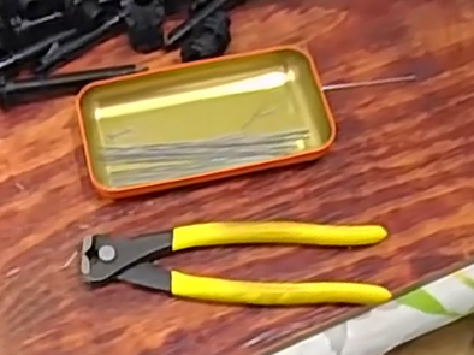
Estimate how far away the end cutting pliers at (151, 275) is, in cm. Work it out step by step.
Opposite edges: (83, 240), (383, 240)
Actual size across the view ≈ 16.4 cm
Size in pixels = 383 - 83 = 300 px
Focal length ≈ 770 px
Distance from the camera = focal length * actual size / size in pixels = 770 * 16.4 / 300 = 42.1 cm
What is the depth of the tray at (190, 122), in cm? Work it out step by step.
Opposite edges: (82, 144), (325, 94)
Actual size across the view ≈ 14.8 cm
Size in pixels = sqrt((325 - 82)^2 + (144 - 94)^2) = 248 px
Distance from the camera = focal length * actual size / size in pixels = 770 * 14.8 / 248 = 46.0 cm
